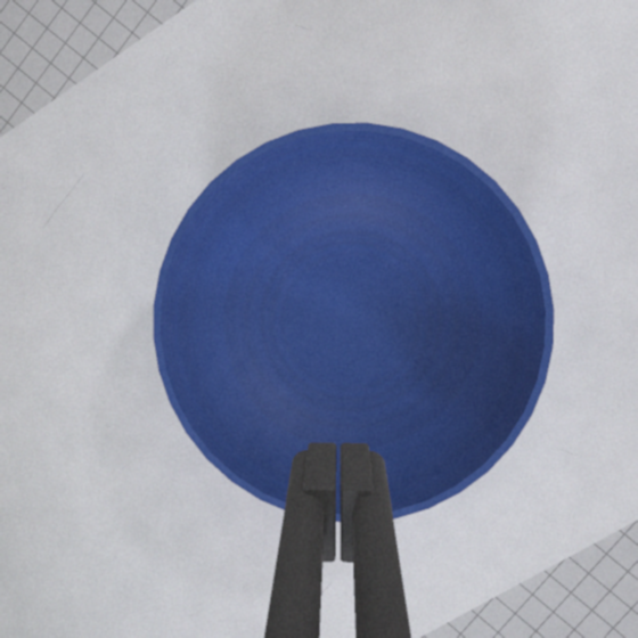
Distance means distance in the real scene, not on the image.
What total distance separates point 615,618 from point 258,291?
21.8 centimetres

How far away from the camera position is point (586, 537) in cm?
22.4

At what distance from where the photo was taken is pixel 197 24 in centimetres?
23.4

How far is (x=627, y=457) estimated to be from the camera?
0.728 feet

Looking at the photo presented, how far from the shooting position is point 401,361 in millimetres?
226

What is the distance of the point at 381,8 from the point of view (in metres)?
0.227

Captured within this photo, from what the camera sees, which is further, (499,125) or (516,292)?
(499,125)

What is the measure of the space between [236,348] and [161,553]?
109mm

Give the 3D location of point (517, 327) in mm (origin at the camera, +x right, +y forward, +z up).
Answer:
(77, 194, -3)

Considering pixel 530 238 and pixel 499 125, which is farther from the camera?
pixel 499 125

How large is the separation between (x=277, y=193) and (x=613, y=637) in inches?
9.71

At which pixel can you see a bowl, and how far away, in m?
(354, 312), 0.227 m

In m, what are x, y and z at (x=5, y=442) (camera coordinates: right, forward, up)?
(-0.156, 0.248, -0.061)

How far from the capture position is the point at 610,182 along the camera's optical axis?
0.220 meters

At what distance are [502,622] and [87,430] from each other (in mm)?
215

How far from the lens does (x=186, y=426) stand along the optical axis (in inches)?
7.44

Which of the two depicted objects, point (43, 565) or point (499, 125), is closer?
point (499, 125)

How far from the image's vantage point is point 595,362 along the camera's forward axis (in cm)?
22.2
